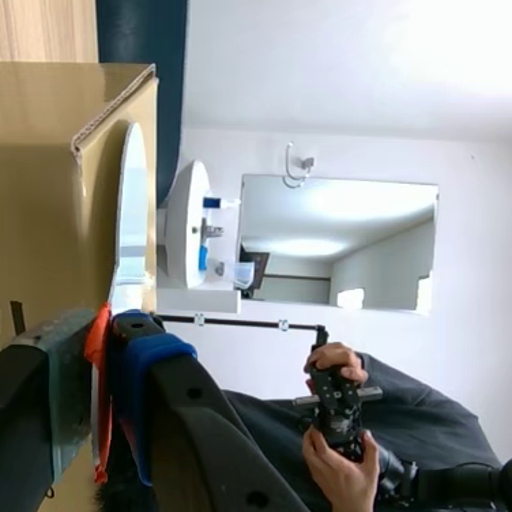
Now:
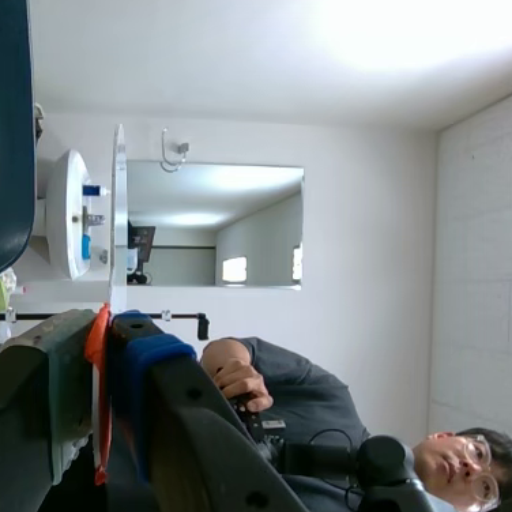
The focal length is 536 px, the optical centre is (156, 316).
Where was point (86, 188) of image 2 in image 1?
[207, 200]
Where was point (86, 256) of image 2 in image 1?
[202, 267]
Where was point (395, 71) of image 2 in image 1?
out of view
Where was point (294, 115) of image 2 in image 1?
[430, 129]
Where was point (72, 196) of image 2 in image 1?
[194, 206]
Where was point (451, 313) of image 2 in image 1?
out of view
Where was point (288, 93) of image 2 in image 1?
[424, 105]
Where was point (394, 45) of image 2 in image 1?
out of view
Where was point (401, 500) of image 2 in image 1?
out of view
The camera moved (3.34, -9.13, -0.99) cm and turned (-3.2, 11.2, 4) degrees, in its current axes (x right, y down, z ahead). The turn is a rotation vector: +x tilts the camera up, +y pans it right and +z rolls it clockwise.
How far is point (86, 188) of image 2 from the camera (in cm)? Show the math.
Match in image 1: (207, 200)
Lens distortion: small
With the camera's turn undone = (207, 200) rotated by (3.2, -11.2, -4) degrees = (92, 168)
Disparity in y = 168 − 188 = -20 px
Pixels from centre = 168 − 316 = -148 px
Depth = (focal length × move down − pixels from centre × move ahead) ÷ disparity = (536 × (-9.13) − (-148) × (-0.99)) ÷ (-20) = (-4893.68 − 146.52) ÷ (-20) = -5040.2 ÷ (-20) = 252.0 cm
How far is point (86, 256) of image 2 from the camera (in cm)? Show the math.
Match in image 1: (202, 267)
Lens distortion: small
With the camera's turn undone = (202, 267) rotated by (3.2, -11.2, -4) degrees = (92, 237)
Disparity in y = 237 − 256 = -19 px
Pixels from centre = 237 − 316 = -79 px
Depth = (focal length × move down − pixels from centre × move ahead) ÷ disparity = (536 × (-9.13) − (-79) × (-0.99)) ÷ (-19) = (-4893.68 − 78.21) ÷ (-19) = -4971.89 ÷ (-19) = 261.7 cm
